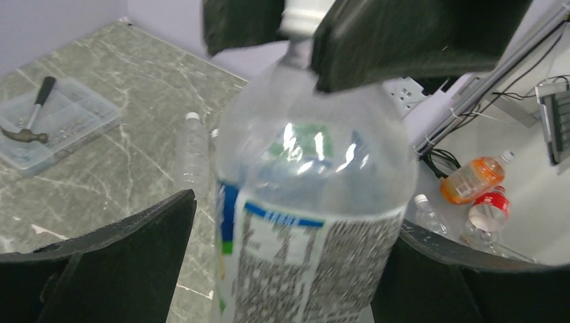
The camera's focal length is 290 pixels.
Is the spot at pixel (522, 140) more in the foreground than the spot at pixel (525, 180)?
Yes

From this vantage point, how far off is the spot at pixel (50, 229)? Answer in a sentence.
From where the picture was taken, the spot at pixel (50, 229) is about 45.3cm away.

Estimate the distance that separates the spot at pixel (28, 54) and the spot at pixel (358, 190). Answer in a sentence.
The real-world distance between the spot at pixel (28, 54) and the spot at pixel (358, 190) is approximately 84.2cm.

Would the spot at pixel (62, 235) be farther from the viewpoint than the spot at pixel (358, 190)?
Yes

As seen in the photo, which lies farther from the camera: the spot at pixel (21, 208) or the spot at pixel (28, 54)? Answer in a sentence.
Of the spot at pixel (21, 208) and the spot at pixel (28, 54), the more remote from the camera is the spot at pixel (28, 54).

